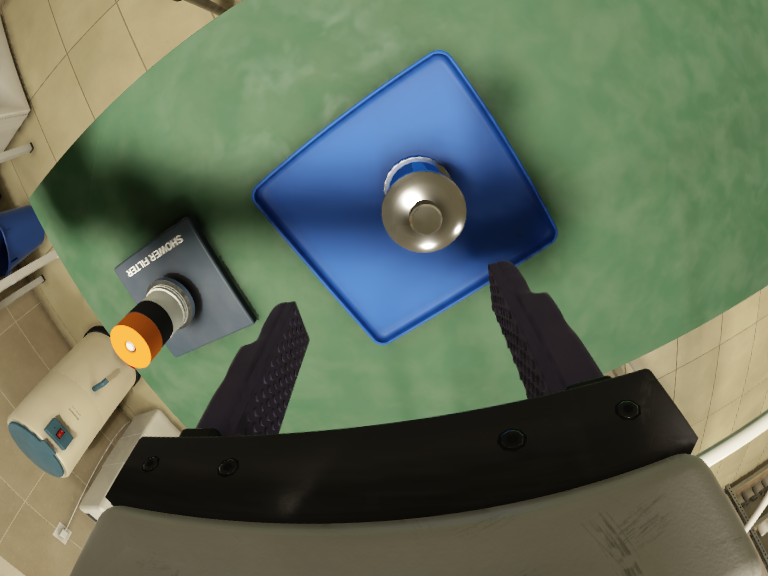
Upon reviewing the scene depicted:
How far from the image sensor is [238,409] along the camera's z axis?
9.7 cm

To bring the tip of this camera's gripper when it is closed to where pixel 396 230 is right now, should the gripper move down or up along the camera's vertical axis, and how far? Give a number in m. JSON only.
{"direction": "up", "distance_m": 0.044}

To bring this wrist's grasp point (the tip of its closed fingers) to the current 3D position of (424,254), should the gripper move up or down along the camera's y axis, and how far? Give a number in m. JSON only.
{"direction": "up", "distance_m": 0.037}

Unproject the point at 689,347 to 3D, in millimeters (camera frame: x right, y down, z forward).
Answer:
(1457, 284, 1400)

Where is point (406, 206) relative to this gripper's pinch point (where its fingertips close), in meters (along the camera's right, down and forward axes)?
(0.010, -0.059, 0.088)

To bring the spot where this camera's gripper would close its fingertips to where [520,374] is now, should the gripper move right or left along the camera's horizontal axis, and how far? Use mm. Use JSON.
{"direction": "right", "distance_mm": 37}

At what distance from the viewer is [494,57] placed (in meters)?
0.270

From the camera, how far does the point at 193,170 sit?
321 millimetres

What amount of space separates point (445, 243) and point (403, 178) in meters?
0.052

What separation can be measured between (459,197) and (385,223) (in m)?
0.052

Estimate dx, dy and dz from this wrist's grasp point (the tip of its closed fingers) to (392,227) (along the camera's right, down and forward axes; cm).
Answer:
(0.2, -4.6, 9.7)

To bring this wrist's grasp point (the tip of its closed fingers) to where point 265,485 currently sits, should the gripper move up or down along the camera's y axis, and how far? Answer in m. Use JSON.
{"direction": "down", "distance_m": 0.027}

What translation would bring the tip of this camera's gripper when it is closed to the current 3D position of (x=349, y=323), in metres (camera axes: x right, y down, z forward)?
(-0.039, 0.030, 0.238)

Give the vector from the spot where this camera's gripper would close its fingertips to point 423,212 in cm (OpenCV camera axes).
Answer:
(2.0, -5.3, 7.7)

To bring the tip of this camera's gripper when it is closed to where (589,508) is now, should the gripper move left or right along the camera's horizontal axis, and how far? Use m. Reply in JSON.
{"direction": "right", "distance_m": 0.023}

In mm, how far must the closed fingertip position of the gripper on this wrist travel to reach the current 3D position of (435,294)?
220

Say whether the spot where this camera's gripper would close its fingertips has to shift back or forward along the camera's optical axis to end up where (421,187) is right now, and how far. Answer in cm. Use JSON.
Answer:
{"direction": "forward", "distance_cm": 8.2}

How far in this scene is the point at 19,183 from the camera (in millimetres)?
1133

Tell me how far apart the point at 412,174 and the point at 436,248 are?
2.09 inches

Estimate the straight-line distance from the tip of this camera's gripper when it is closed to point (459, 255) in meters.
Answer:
0.210
